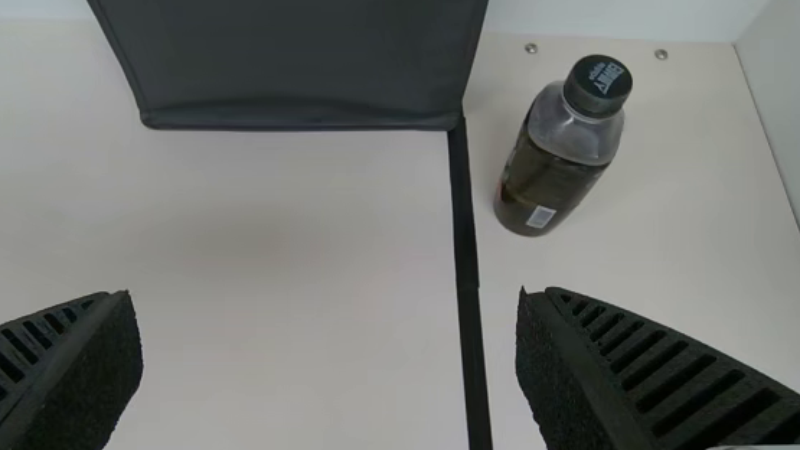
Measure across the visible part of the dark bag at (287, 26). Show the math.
Real size ≈ 28.8 cm
Endpoints: (103, 26), (480, 26)
Size in the image = 480 - 103 = 377 px
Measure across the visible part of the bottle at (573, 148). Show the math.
Real size ≈ 6.4 cm
Endpoints: (523, 128), (609, 164)
Size in the image = sqrt((609 - 523)^2 + (164 - 128)^2) = 93 px
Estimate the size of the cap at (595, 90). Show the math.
Real size ≈ 4.2 cm
Endpoints: (582, 114), (613, 59)
Size in the image = sqrt((613 - 582)^2 + (114 - 59)^2) = 63 px
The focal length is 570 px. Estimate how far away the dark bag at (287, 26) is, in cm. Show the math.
Distance from the camera = focal length * real size / size in the image = 570 * 28.8 / 377 = 43.5 cm
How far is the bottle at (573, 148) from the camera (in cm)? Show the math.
Distance from the camera = focal length * real size / size in the image = 570 * 6.4 / 93 = 39.2 cm
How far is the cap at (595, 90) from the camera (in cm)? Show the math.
Distance from the camera = focal length * real size / size in the image = 570 * 4.2 / 63 = 38.0 cm
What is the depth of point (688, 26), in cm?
58.7
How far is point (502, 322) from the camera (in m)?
0.459
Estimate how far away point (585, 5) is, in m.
0.564
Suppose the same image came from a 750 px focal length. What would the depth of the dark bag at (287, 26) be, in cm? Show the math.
Distance from the camera = focal length * real size / size in the image = 750 * 28.8 / 377 = 57.3 cm
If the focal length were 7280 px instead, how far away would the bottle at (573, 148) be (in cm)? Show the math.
Distance from the camera = focal length * real size / size in the image = 7280 * 6.4 / 93 = 501.0 cm
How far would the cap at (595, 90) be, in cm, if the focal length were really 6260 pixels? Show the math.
Distance from the camera = focal length * real size / size in the image = 6260 * 4.2 / 63 = 417.3 cm
